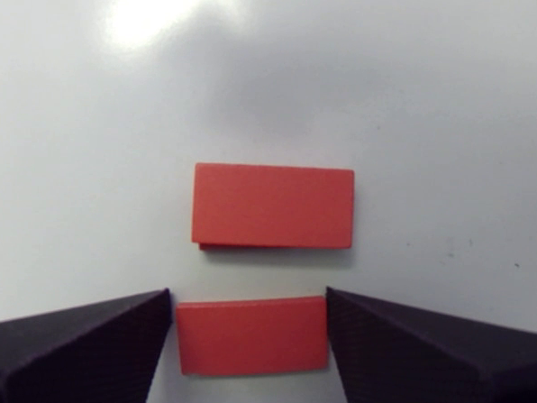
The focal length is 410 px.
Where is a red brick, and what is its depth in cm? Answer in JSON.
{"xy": [251, 335], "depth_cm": 11.4}
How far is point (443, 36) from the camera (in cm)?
11.8
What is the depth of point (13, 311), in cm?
11.4
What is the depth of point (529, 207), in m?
0.115
